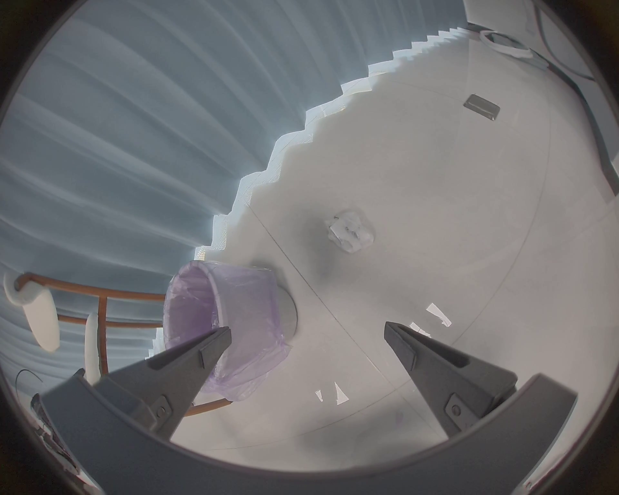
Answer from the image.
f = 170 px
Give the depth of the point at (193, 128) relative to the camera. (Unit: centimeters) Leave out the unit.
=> 37.0
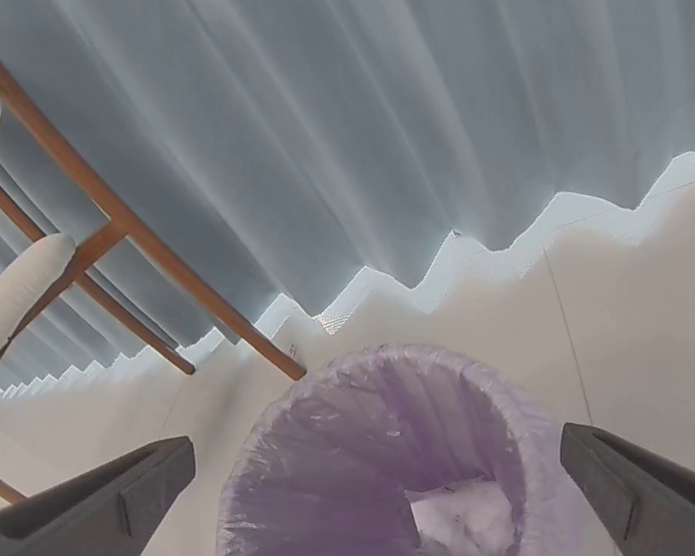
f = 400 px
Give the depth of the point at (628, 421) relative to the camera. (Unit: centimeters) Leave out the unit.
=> 35.8
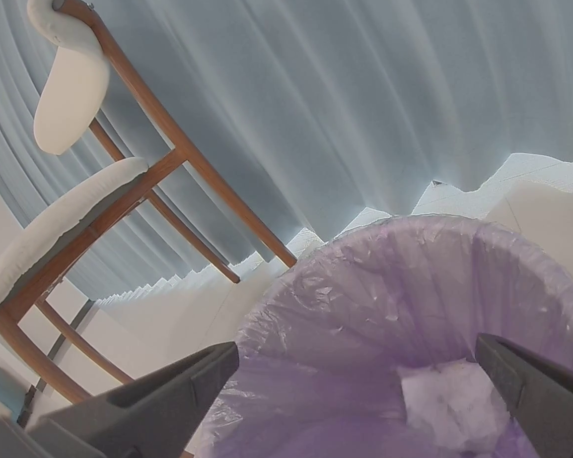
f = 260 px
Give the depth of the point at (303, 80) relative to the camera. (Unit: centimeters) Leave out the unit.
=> 49.5
